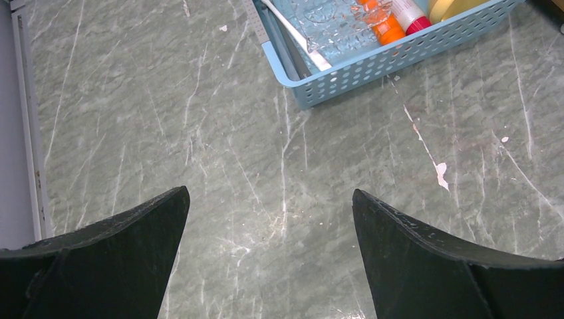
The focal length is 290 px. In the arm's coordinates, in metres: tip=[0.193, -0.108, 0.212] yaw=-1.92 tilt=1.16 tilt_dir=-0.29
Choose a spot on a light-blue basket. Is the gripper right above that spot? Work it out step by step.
Light-blue basket: pixel (378, 62)
Where the gripper would land: (298, 220)
Error right in the image ≈ 0.095 m
Error up in the image ≈ 0.172 m
Image right, in the arm's axes = (cos(yaw), sin(yaw)) = (cos(-1.92), sin(-1.92)) = (-0.342, -0.940)
Image up, in the arm's axes = (-sin(yaw), cos(yaw)) = (0.940, -0.342)
Move = error right · image right + error up · image up = 0.095 · (-0.342, -0.940) + 0.172 · (0.940, -0.342) = (0.129, -0.148) m
Target = tip + move = (0.193, -0.108) + (0.129, -0.148) = (0.322, -0.256) m
Distance to move = √(0.129² + (-0.148)²) = 0.196 m
Lined up (within 0.02 m)? 0.196 ≥ 0.02, so no
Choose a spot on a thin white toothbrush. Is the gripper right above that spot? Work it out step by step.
Thin white toothbrush: pixel (292, 30)
Where the gripper would land: (298, 220)
Error right in the image ≈ -0.006 m
Error up in the image ≈ 0.259 m
Image right, in the arm's axes = (cos(yaw), sin(yaw)) = (cos(-1.92), sin(-1.92)) = (-0.342, -0.940)
Image up, in the arm's axes = (-sin(yaw), cos(yaw)) = (0.940, -0.342)
Move = error right · image right + error up · image up = -0.006 · (-0.342, -0.940) + 0.259 · (0.940, -0.342) = (0.246, -0.083) m
Target = tip + move = (0.193, -0.108) + (0.246, -0.083) = (0.439, -0.191) m
Distance to move = √(0.246² + (-0.083)²) = 0.260 m
Lined up (within 0.02 m)? 0.260 ≥ 0.02, so no
